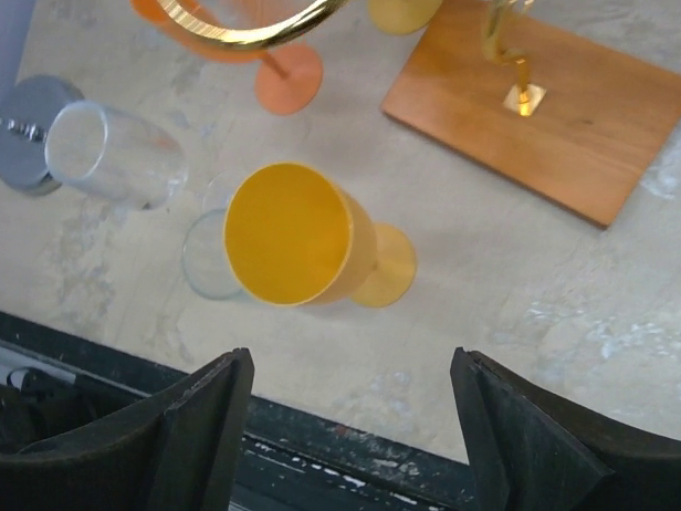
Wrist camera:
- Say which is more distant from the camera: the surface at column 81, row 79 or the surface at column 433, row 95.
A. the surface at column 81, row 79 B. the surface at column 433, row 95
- A.
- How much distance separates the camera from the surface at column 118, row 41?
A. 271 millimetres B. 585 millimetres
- B.
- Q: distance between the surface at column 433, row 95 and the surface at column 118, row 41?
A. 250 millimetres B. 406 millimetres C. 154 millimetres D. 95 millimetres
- B.
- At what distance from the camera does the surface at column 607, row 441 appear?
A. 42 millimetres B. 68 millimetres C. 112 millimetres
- B.
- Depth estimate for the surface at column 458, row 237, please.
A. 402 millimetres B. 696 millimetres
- A.
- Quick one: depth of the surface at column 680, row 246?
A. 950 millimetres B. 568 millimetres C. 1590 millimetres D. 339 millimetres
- D.
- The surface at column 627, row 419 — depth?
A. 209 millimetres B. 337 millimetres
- B.
